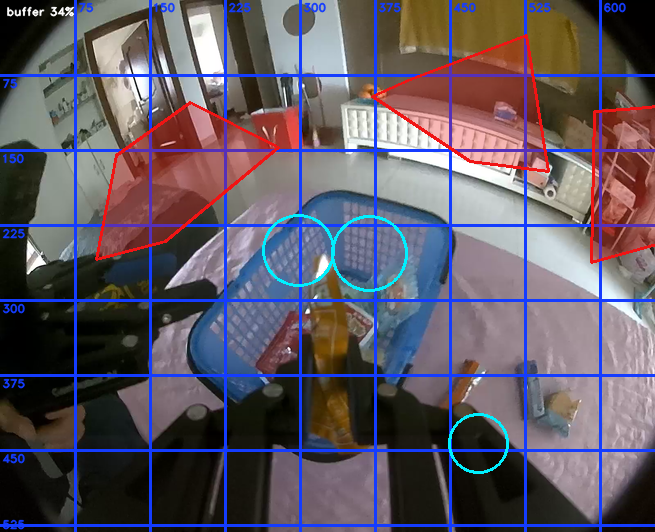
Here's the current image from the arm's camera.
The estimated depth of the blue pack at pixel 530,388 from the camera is 217 mm.
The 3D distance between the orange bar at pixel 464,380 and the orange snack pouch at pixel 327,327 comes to 235 mm.
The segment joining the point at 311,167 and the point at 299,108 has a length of 544 mm.
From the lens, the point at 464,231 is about 1054 mm away.
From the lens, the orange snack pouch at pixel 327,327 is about 105 mm away.
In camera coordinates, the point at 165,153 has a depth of 2542 mm.
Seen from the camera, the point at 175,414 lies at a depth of 266 mm.
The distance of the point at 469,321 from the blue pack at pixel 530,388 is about 135 mm.
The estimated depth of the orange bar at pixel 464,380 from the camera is 245 mm.
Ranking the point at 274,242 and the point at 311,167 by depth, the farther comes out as the point at 311,167.
